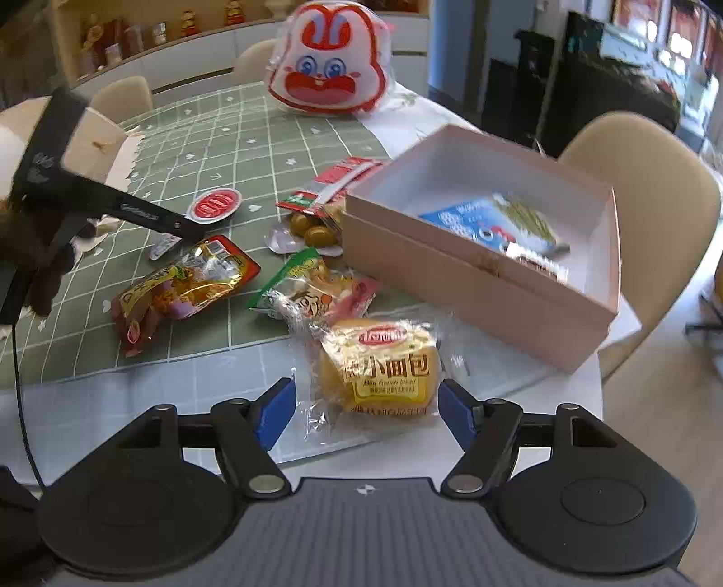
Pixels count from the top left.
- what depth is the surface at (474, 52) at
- 2330 mm
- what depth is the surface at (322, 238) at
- 279 mm
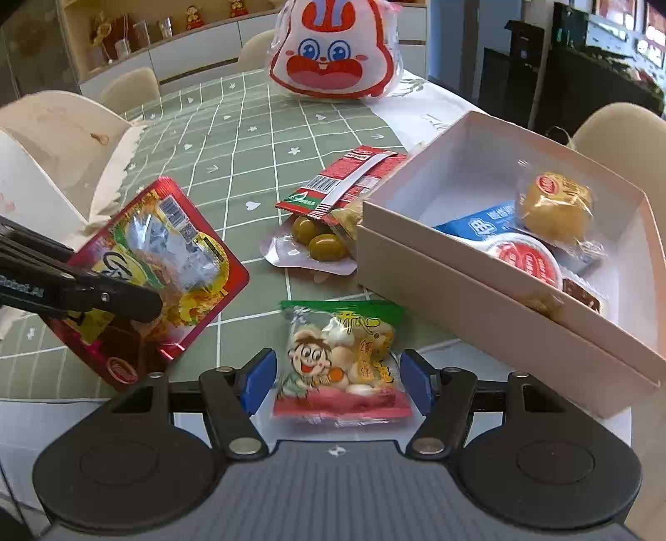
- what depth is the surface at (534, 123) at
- 1783 mm
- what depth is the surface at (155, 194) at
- 162 mm
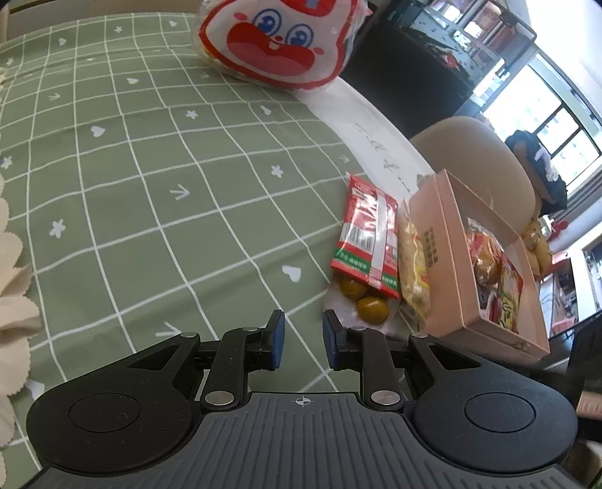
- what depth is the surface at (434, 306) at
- 230 mm
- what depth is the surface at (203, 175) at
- 220 mm
